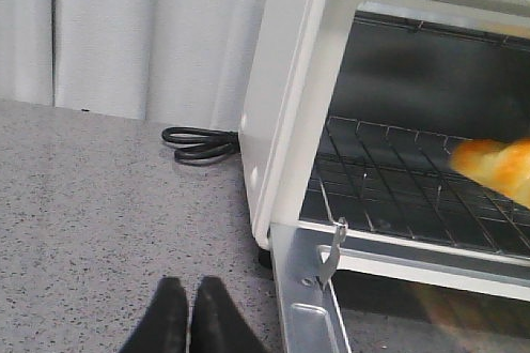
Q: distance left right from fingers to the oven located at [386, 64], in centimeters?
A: For the oven located at [386, 64]: 18.5 centimeters right.
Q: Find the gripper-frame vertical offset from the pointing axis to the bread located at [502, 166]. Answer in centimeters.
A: The gripper should go 4.7 centimeters down.
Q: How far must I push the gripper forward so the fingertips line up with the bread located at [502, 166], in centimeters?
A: Approximately 21.8 centimeters.
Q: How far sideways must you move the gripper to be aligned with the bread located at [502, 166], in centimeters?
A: Roughly 20.1 centimeters right.
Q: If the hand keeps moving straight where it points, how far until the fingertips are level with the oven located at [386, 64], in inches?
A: I'd say 15.5 inches.
